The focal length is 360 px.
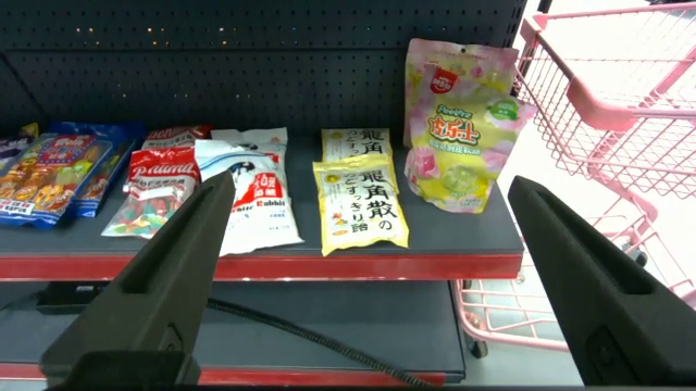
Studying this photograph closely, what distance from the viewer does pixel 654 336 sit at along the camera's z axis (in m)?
0.070

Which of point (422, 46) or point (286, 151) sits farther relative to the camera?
point (286, 151)

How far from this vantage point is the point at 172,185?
0.564 meters

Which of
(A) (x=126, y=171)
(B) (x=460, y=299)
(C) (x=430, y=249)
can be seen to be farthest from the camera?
(B) (x=460, y=299)

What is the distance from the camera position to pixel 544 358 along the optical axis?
88.7 centimetres

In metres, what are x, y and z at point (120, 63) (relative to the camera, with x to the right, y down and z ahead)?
(-0.392, -0.245, 0.619)

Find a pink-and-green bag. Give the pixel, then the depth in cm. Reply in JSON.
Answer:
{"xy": [457, 141], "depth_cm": 50.2}

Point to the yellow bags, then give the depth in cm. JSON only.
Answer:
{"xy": [359, 201], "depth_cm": 55.0}

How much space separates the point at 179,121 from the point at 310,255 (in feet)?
1.334

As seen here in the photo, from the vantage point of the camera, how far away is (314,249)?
0.511m

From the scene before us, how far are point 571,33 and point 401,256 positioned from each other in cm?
51.1

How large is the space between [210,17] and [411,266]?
19.41 inches

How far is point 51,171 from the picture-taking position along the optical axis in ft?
1.944

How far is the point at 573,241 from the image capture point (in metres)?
0.096

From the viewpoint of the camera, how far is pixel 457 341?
2.648ft

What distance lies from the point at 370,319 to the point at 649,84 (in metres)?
0.764

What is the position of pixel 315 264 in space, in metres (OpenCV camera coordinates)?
(-0.044, 0.086, 0.512)

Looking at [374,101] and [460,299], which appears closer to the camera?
[374,101]

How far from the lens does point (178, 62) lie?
61.3 centimetres
